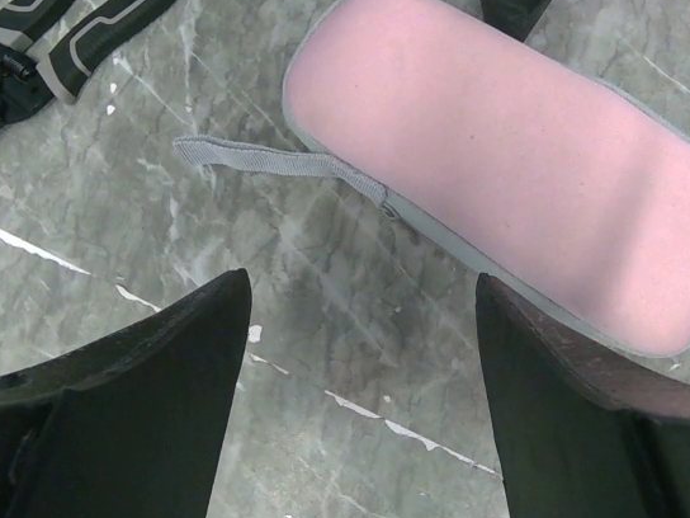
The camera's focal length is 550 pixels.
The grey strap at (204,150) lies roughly 5.0 in from the fingertips.
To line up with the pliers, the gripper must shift left.
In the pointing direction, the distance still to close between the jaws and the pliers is 4.7 in.
